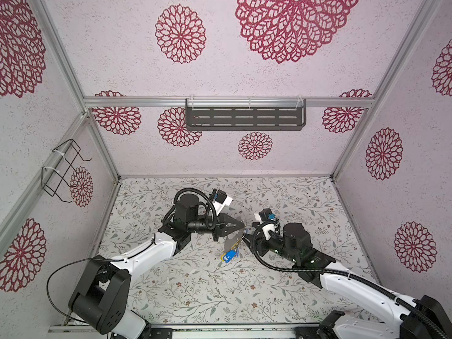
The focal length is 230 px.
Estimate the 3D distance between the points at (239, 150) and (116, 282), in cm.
89.3
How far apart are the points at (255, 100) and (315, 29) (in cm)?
29.1
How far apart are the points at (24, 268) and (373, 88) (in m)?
1.378
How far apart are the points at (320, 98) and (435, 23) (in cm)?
36.5
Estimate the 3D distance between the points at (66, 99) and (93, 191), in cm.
39.2
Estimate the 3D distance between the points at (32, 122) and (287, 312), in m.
1.038
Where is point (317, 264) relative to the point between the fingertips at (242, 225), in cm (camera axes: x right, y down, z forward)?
17.7, 8.4, -15.2
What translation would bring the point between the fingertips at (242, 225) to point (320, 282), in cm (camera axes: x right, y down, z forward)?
17.7, 12.6, -16.5
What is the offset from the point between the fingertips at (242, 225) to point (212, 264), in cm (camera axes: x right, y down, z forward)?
-9.9, 17.9, 18.2
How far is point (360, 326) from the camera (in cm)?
58.0
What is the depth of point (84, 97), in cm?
93.5
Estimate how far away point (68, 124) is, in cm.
89.1
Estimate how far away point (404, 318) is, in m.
0.427
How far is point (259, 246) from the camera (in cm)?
70.1
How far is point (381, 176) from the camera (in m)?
0.955
